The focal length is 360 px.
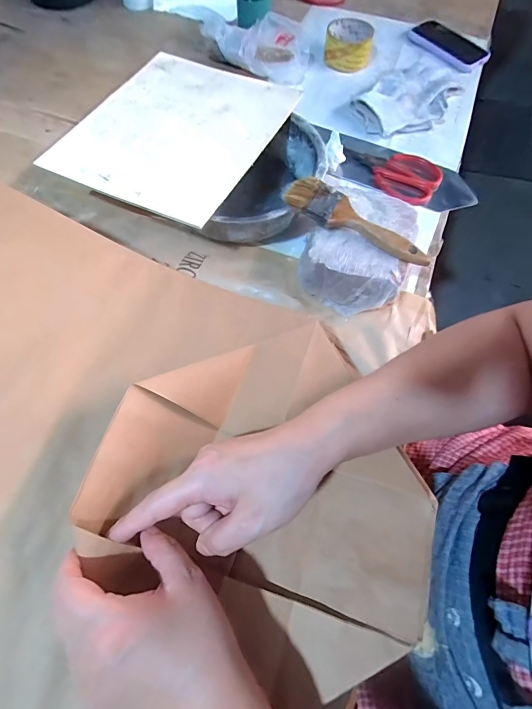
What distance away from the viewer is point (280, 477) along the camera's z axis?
219 millimetres

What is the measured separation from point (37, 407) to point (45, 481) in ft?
0.206

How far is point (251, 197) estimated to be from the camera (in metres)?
0.514

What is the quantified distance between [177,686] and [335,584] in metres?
0.125

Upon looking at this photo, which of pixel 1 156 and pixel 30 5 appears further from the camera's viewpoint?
pixel 30 5

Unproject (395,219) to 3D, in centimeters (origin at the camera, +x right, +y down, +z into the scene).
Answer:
(16.0, -16.7, 44.2)

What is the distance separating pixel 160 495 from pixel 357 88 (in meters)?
0.751

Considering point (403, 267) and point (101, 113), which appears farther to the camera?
point (101, 113)

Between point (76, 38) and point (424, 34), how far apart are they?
0.717m

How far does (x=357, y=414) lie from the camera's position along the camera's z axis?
0.238 m

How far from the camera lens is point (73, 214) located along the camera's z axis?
51.9 centimetres

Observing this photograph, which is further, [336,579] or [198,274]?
[198,274]

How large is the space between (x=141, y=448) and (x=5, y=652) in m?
0.149

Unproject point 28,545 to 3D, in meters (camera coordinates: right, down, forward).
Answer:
(-0.174, 0.140, 0.265)

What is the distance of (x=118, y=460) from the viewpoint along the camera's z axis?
0.823ft

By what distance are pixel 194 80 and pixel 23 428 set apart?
53.6cm

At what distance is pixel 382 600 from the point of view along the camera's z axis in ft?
0.835

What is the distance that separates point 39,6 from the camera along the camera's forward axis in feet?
2.583

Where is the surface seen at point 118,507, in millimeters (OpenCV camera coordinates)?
(-102, 106, 251)

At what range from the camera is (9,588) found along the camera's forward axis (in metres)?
0.251

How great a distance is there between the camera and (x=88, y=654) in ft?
0.588

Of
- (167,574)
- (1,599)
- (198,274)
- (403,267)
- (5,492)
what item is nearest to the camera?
(167,574)

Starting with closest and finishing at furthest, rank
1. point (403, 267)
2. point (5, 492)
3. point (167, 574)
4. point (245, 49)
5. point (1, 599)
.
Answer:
point (167, 574) < point (1, 599) < point (5, 492) < point (403, 267) < point (245, 49)
